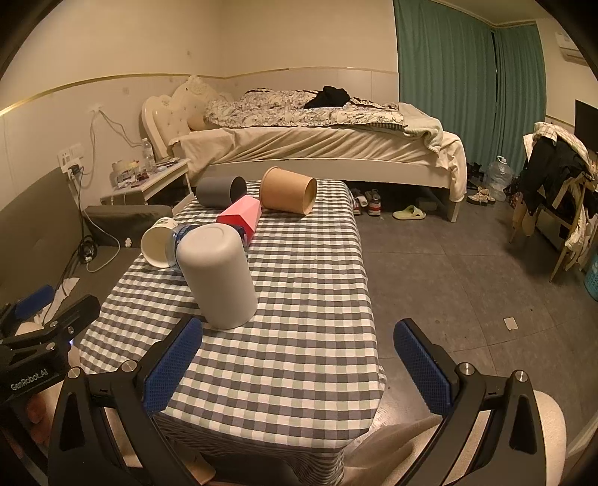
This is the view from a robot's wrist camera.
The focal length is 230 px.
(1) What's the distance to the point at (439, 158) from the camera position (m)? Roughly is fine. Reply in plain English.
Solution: Seen from the camera, the point at (439, 158) lies at a depth of 1.13m.
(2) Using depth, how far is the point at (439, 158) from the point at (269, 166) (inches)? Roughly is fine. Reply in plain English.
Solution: The distance of the point at (439, 158) from the point at (269, 166) is about 41in.
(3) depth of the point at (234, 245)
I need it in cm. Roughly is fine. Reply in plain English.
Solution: Looking through the camera, the point at (234, 245) is about 21cm away.
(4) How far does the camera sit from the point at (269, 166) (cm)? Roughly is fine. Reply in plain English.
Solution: The estimated depth of the point at (269, 166) from the camera is 130cm.
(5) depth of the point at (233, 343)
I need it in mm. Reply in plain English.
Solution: The point at (233, 343) lies at roughly 226mm from the camera.
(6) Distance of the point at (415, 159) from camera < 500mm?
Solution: no
